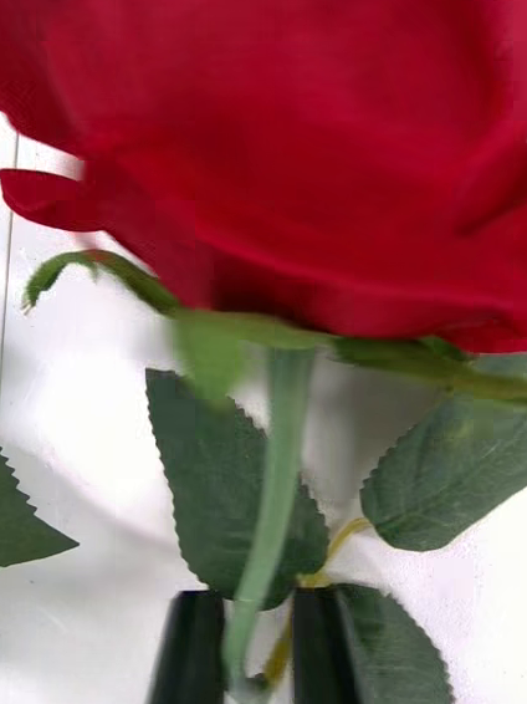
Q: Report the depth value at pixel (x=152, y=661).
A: 11.9 cm
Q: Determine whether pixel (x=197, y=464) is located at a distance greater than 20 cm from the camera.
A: no
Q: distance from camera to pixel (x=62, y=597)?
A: 12.0 cm
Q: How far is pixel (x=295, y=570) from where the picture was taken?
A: 9.6 cm
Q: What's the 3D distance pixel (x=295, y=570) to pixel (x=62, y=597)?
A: 6.4 cm
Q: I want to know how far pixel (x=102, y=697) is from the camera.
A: 12.3 cm
